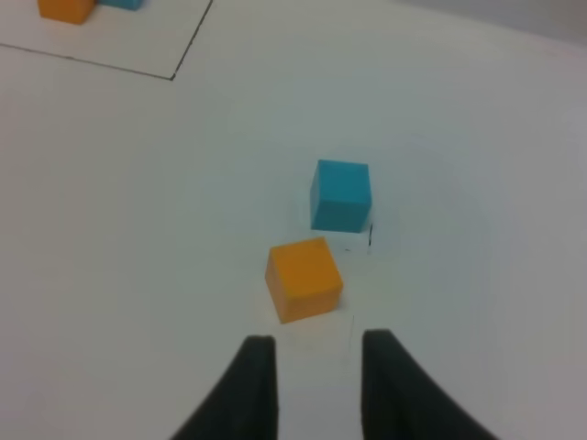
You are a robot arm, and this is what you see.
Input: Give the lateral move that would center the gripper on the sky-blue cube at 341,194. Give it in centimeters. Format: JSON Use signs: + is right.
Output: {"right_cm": 3.4}
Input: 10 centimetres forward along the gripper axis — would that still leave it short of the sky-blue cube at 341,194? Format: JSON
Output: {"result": true}
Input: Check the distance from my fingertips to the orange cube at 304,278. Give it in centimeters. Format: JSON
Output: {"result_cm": 24.8}
